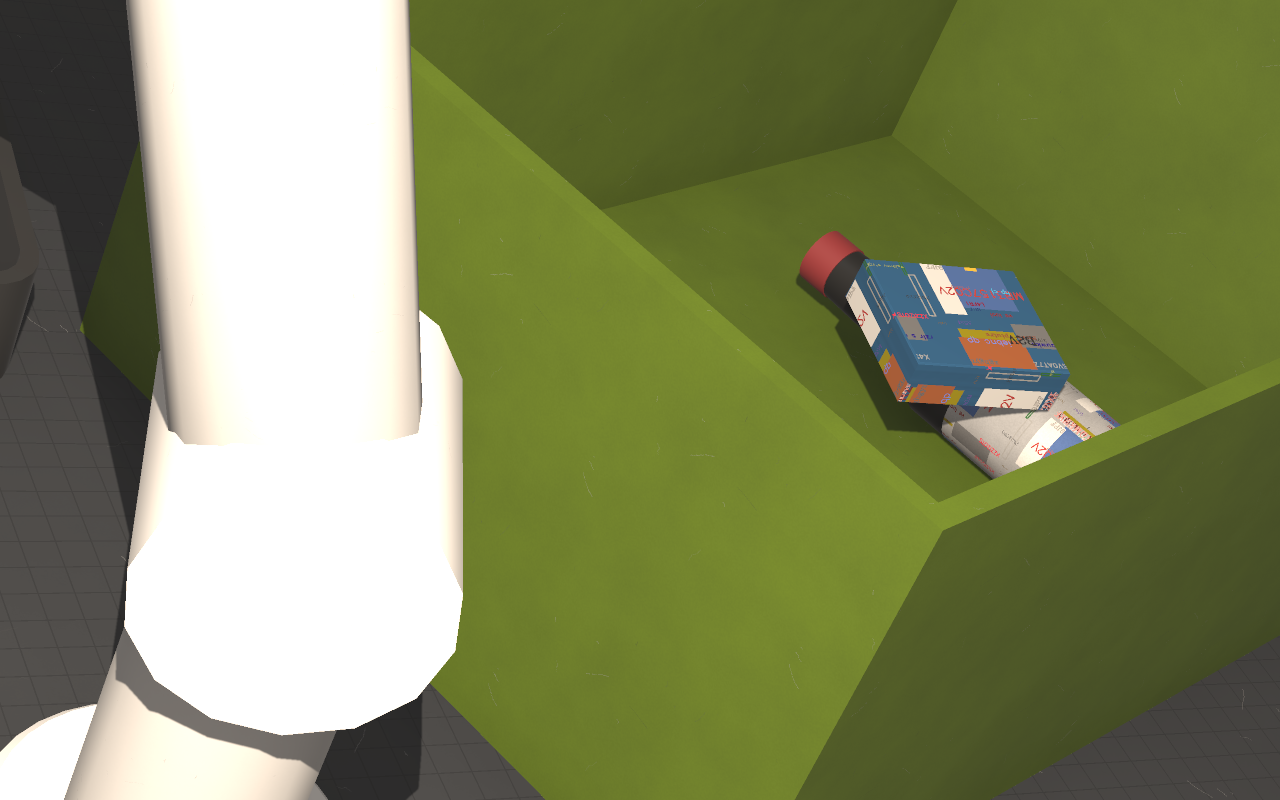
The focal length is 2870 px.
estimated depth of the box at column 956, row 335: 1.35 m.
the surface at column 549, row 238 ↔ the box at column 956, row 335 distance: 0.35 m.
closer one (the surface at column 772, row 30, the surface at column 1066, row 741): The surface at column 1066, row 741.
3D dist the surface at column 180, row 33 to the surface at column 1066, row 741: 0.62 m.
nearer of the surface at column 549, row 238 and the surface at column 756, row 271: The surface at column 549, row 238.
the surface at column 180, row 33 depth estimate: 0.77 m.
